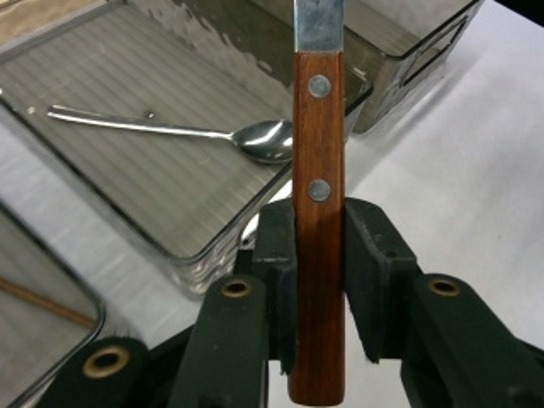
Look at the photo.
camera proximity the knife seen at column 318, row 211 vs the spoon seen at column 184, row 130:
The knife.
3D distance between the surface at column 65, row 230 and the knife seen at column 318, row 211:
20.4cm.
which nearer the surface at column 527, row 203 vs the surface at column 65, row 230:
The surface at column 65, row 230.
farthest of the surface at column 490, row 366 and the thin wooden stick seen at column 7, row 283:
The thin wooden stick seen at column 7, row 283.
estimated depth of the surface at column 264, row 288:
6.5cm.
